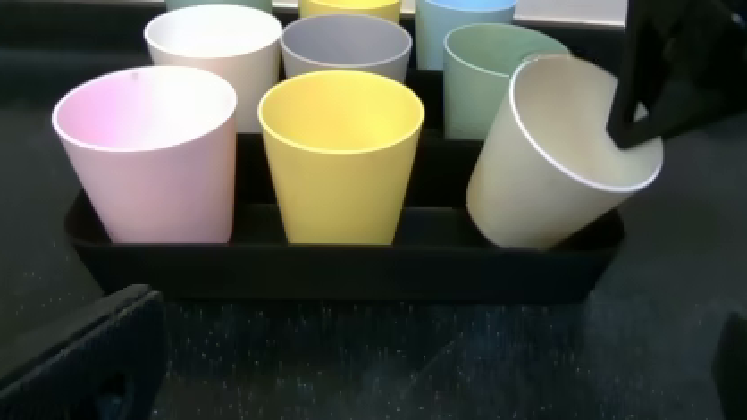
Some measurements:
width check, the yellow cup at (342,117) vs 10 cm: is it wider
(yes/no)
no
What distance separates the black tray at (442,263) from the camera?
Maybe 26.9 cm.
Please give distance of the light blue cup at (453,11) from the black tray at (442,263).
Straight line: 19.2 cm.
